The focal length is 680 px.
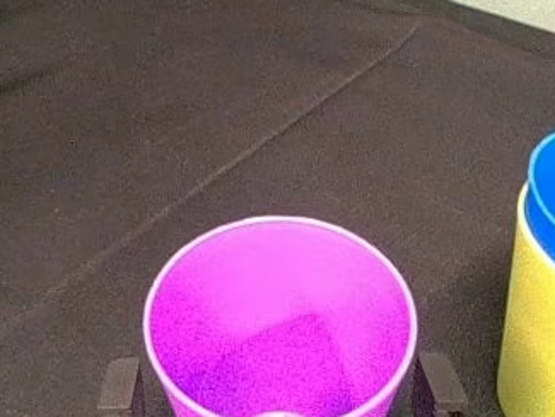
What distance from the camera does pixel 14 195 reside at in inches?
12.45

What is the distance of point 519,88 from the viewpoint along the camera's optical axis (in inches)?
14.95

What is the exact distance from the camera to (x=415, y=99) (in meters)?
0.373

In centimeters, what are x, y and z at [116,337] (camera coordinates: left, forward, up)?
(6.1, 25.7, -4.9)

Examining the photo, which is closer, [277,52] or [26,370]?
[26,370]

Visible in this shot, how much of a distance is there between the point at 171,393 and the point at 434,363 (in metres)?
0.068

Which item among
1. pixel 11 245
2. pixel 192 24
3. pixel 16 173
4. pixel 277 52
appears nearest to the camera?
pixel 11 245

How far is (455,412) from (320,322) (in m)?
0.051

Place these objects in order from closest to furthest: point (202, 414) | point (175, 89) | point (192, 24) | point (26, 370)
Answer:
point (202, 414), point (26, 370), point (175, 89), point (192, 24)

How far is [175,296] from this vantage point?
0.575 feet

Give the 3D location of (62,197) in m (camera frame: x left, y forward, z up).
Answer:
(0.103, 0.315, 0.005)

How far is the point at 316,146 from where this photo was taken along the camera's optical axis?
0.344 m

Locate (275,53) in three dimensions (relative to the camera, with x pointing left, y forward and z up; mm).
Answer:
(1, 412, 96)

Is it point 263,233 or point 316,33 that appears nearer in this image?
point 263,233

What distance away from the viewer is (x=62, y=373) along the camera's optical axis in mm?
245

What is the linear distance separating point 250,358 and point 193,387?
0.025 metres

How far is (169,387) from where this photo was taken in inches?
6.22

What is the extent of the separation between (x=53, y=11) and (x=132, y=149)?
0.183 metres

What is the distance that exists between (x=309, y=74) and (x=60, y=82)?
14.9cm

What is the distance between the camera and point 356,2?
0.462m

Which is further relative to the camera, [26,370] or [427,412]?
[26,370]

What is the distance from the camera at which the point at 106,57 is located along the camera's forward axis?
41.3 cm
